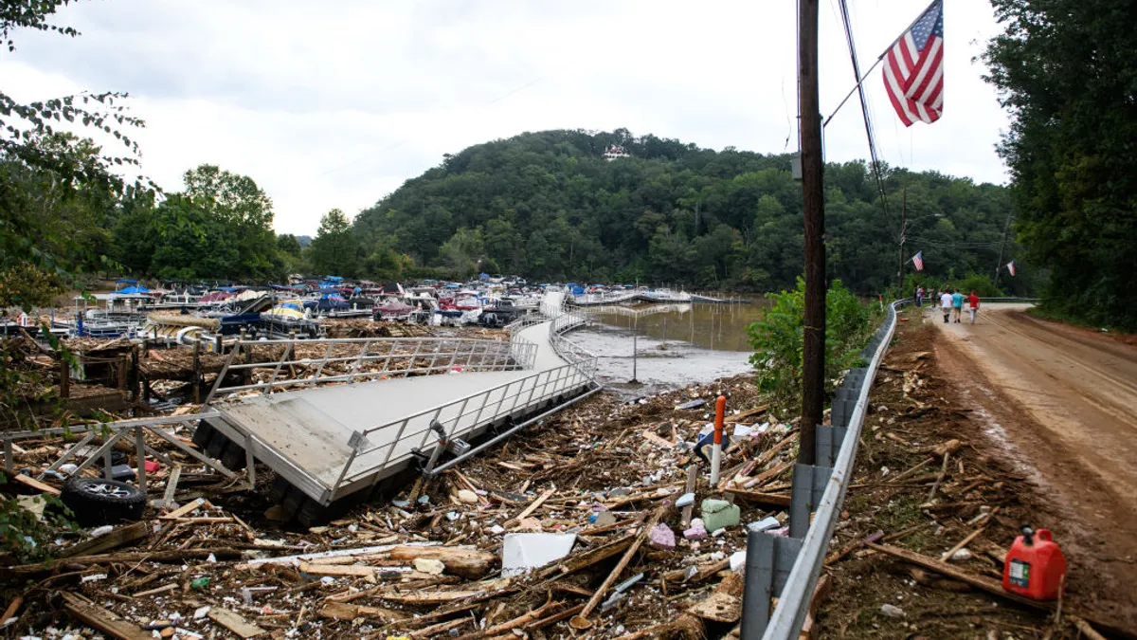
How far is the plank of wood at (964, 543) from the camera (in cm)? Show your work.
Endpoints: (940, 561), (985, 527)
Physical span ≈ 43.7 cm
Apparent span = sqrt((985 - 940)^2 + (561 - 527)^2) = 56 px
Focal length ≈ 640 px
Depth = focal length * physical span / apparent span = 640 * 43.7 / 56 = 499.4 cm
